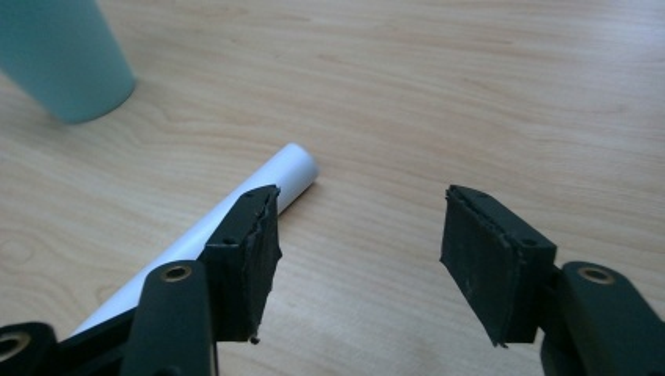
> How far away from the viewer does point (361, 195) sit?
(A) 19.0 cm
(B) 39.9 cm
(A)
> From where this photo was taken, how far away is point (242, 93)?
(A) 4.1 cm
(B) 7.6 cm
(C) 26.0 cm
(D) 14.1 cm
(C)
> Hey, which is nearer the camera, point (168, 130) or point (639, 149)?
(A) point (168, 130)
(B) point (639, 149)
(B)
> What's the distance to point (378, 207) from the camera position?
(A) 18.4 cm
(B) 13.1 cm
(A)
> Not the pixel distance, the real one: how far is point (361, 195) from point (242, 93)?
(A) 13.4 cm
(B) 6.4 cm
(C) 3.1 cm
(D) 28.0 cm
(A)
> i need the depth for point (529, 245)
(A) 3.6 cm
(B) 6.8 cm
(B)
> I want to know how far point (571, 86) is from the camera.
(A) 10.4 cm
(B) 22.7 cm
(B)
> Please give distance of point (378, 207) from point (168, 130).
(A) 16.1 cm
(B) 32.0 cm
(A)
